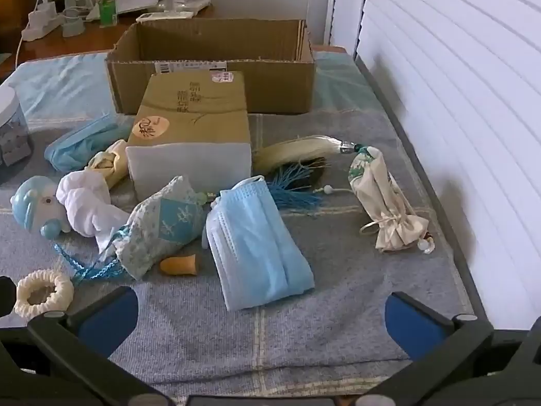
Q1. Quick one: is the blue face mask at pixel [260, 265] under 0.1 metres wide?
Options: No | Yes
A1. Yes

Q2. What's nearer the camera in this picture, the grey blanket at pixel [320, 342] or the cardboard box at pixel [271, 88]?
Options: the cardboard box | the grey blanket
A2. the grey blanket

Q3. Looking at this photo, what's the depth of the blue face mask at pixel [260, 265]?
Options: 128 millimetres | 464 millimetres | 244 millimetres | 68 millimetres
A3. 244 millimetres

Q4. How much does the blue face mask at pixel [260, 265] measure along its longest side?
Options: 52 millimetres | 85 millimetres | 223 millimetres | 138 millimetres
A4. 85 millimetres

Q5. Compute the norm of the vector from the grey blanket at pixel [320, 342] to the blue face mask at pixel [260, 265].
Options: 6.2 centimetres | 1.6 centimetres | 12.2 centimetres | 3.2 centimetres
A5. 6.2 centimetres

